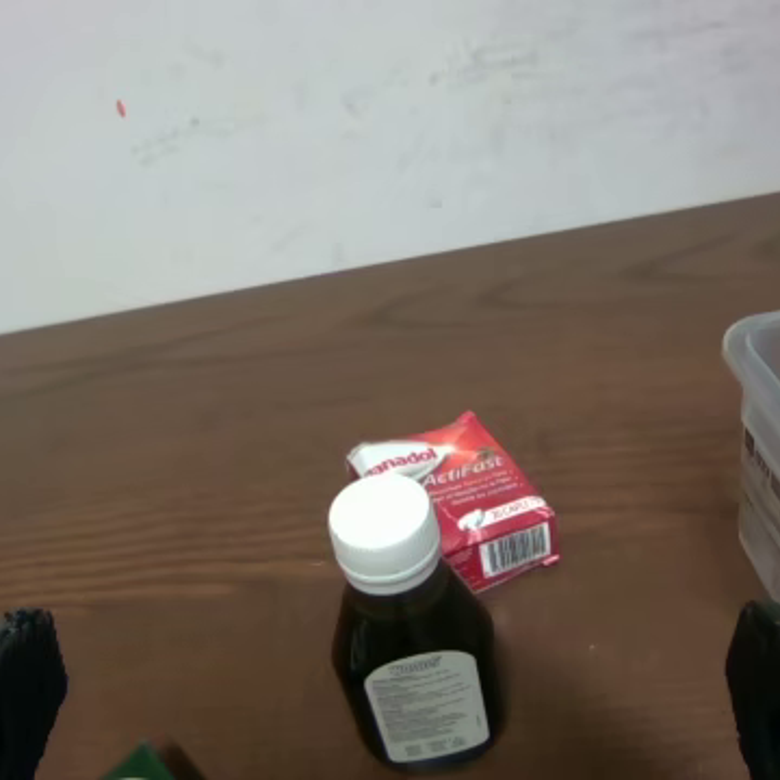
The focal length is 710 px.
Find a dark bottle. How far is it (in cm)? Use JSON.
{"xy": [412, 638], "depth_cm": 20.6}
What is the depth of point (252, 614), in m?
0.32
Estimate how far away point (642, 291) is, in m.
0.49
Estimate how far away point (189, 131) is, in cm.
55.2
